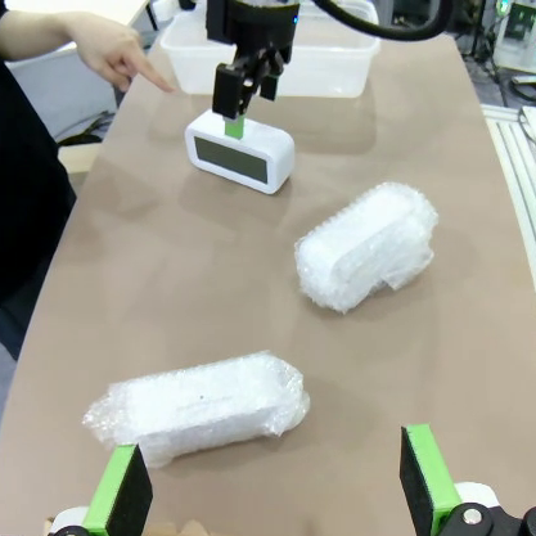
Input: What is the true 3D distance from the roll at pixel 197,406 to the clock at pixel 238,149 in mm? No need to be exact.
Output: 321
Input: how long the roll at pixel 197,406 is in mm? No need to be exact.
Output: 175
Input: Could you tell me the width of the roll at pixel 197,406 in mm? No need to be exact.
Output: 72
